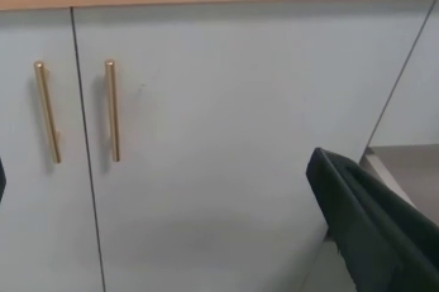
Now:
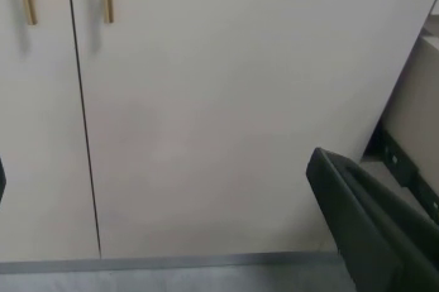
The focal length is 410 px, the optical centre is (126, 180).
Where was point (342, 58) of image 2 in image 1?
[302, 174]
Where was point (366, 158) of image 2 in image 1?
[328, 238]
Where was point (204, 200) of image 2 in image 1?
[194, 269]
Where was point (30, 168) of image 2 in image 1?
[50, 249]
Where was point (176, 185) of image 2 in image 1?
[171, 259]
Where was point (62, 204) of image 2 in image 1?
[75, 273]
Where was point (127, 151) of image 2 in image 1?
[130, 236]
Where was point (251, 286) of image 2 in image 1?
out of view
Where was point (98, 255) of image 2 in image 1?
out of view
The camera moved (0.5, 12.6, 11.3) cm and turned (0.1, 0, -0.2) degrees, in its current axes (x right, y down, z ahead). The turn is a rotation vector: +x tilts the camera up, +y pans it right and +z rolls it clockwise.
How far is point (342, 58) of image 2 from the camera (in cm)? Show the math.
In image 1: (302, 174)
Lens distortion: small
With the camera's turn undone = (302, 174) rotated by (-0.1, 0, 0.2) degrees = (302, 175)
Shift in y = 175 − 58 = 117 px
Pixels from centre = 175 − 180 = -5 px
Depth = (focal length × move down − pixels from centre × move ahead) / shift = (410 × 12.6 − (-5) × 11.3) / 117 = (5166 − (-56.5)) / 117 = 5222.5 / 117 = 44.6 cm
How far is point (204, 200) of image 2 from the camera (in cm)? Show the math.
In image 1: (194, 269)
Lens distortion: small
With the camera's turn undone = (194, 269) rotated by (-0.1, 0, 0.2) degrees = (194, 270)
Shift in y = 270 − 200 = 70 px
Pixels from centre = 270 − 180 = 90 px
Depth = (focal length × move down − pixels from centre × move ahead) / shift = (410 × 12.6 − 90 × 11.3) / 70 = (5166 − 1017) / 70 = 4149 / 70 = 59.3 cm
